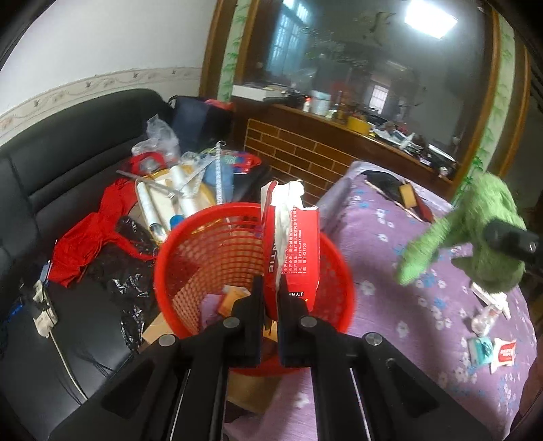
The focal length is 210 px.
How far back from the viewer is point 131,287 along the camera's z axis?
460mm

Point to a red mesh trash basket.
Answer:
[190, 271]

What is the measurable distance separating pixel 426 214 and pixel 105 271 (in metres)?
0.946

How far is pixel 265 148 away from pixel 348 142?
1.400ft

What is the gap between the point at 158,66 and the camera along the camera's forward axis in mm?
836

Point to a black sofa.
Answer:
[68, 170]

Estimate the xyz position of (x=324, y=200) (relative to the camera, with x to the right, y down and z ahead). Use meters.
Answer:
(0.172, -0.082, 0.642)

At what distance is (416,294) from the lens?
0.260m

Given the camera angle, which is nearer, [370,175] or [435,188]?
[370,175]

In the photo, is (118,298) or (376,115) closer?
(118,298)

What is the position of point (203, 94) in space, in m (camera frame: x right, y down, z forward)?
(-0.400, -0.798, 1.030)

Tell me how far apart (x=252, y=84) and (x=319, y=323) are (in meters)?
1.130

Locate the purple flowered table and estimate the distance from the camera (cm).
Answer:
(390, 258), 31.3 cm

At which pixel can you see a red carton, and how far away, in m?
[299, 244], 0.140 m

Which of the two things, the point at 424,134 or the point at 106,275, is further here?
the point at 424,134

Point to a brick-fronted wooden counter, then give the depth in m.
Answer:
[305, 156], 0.939 m

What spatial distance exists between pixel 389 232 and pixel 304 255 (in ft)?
1.024

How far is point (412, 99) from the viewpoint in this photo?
703 mm

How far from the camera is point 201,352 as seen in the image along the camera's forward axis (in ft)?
0.197

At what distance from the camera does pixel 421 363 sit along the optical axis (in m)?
0.170

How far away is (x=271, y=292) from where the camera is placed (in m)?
0.120

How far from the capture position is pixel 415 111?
0.726m
